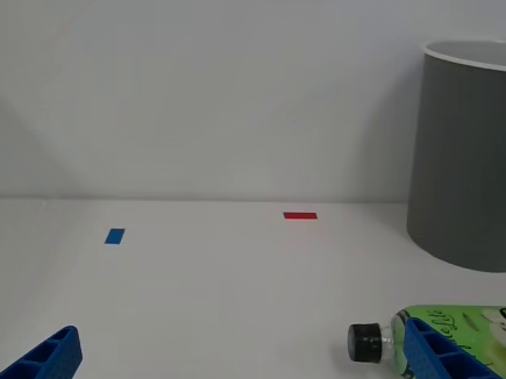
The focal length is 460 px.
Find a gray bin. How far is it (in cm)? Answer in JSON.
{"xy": [469, 169], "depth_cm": 47.4}
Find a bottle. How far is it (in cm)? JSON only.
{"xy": [498, 338], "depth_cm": 34.6}
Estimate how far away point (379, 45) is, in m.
0.567
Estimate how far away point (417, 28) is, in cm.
55.9
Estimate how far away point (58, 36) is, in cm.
55.2
